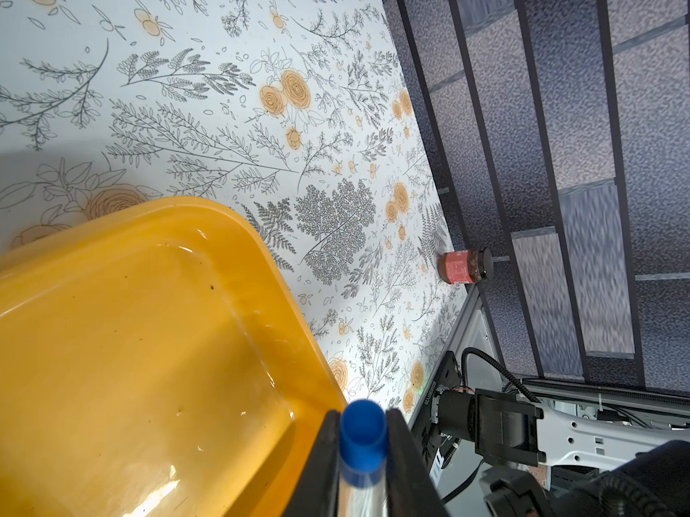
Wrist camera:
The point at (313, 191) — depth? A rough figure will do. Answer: approximately 0.33 metres
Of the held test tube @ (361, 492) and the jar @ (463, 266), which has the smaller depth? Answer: the held test tube
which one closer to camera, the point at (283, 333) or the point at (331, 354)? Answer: the point at (283, 333)
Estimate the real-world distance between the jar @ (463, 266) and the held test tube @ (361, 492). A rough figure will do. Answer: approximately 0.46 metres
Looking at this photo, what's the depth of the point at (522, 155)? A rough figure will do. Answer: approximately 0.51 metres
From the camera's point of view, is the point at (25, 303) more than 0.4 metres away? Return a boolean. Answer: false
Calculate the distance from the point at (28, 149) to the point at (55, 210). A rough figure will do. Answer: approximately 0.03 metres
